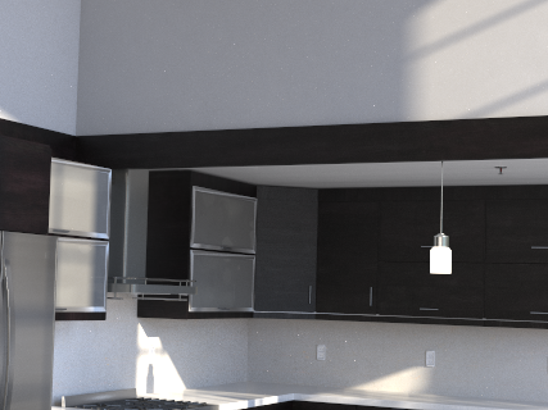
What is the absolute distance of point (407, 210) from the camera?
7.64 m

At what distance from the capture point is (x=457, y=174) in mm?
6876

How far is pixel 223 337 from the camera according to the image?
26.5ft

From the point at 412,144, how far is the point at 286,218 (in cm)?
239

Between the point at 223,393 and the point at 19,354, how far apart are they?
8.62 ft

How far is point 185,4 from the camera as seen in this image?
6.17m

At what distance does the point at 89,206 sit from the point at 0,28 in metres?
1.02

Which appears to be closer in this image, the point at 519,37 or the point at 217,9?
the point at 519,37

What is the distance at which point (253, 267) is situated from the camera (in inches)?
303

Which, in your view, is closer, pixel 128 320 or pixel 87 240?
pixel 87 240

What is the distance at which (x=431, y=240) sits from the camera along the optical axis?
297 inches

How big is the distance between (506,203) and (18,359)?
3.69 m

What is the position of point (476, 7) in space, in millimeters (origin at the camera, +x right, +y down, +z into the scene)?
(964, -944, 5489)

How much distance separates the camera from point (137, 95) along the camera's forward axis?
20.5 ft

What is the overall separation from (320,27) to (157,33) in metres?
0.97

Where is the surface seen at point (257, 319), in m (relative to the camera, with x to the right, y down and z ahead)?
(-0.13, 0.85, 8.40)

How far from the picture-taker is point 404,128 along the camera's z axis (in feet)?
18.2

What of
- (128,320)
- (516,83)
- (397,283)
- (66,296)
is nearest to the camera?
(516,83)

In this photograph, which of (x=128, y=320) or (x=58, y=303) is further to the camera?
(x=128, y=320)

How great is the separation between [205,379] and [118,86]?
2436 mm

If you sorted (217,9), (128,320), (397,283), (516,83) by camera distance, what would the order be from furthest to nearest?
(397,283) > (128,320) > (217,9) > (516,83)

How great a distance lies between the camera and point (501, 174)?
6816 mm

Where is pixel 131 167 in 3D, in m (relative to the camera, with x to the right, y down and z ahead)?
(-0.78, -0.21, 6.20)
